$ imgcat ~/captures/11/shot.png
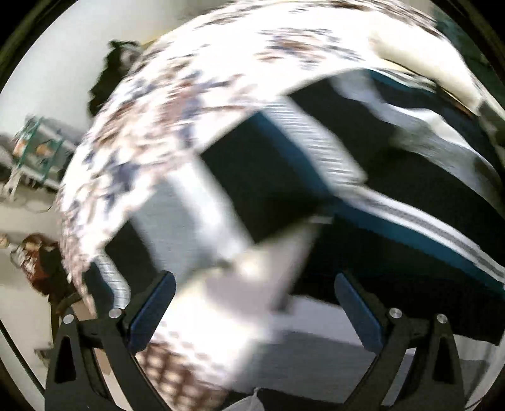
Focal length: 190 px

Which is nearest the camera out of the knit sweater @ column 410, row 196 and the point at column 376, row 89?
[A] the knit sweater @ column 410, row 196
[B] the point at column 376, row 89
[A]
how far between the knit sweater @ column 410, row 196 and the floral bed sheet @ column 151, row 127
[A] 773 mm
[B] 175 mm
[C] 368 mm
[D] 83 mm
[C]
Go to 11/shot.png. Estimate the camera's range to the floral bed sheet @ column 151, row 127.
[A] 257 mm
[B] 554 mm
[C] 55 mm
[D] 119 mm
[A]
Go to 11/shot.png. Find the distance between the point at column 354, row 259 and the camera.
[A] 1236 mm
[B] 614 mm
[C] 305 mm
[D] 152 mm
[D]
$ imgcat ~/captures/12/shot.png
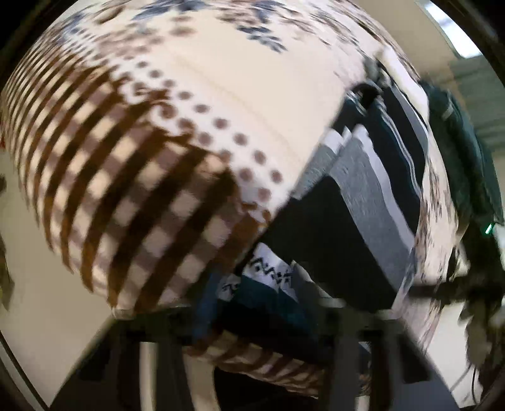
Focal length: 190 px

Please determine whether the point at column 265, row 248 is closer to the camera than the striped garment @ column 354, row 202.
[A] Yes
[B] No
[A]
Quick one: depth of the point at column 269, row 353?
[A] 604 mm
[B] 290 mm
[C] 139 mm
[C]
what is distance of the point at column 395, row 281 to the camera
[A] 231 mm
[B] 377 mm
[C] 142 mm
[A]
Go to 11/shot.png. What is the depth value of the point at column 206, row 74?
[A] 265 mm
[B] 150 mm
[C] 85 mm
[A]
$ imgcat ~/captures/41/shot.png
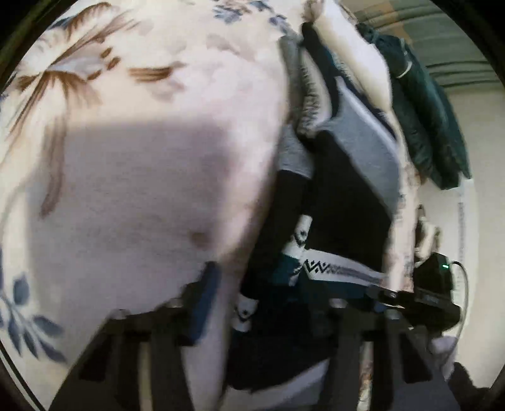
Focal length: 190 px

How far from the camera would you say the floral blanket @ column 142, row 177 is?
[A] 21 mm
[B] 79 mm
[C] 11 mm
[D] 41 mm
[B]
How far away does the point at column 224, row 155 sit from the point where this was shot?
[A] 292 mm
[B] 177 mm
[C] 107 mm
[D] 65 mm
[C]
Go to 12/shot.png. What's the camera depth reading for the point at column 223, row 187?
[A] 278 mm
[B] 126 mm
[B]
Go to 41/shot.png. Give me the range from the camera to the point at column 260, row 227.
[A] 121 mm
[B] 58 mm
[A]
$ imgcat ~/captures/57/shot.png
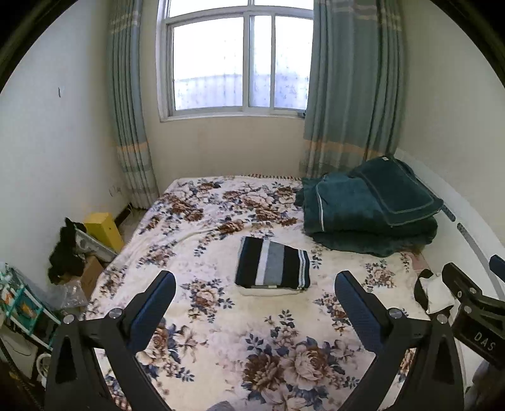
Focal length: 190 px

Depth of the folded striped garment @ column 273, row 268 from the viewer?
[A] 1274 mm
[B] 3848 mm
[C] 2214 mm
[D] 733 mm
[D]
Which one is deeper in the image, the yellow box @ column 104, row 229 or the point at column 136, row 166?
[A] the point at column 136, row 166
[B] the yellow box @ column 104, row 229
[A]
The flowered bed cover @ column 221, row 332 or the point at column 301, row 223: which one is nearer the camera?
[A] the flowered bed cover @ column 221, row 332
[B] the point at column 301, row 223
[A]
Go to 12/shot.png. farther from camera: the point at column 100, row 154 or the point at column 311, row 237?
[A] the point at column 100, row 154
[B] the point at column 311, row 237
[B]
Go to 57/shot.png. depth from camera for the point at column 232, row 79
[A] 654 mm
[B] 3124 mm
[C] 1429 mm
[C]
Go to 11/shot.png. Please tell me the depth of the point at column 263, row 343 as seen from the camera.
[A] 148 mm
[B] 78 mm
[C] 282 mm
[A]
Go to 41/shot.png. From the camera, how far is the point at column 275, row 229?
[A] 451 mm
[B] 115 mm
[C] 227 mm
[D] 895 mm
[B]
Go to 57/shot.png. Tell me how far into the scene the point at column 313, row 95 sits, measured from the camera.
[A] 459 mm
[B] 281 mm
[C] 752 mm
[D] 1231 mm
[D]
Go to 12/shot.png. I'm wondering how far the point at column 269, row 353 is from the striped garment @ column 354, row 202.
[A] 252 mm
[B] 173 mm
[B]
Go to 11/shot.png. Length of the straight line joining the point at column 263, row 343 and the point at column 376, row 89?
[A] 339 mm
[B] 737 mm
[A]
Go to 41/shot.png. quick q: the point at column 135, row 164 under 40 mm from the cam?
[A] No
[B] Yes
[A]
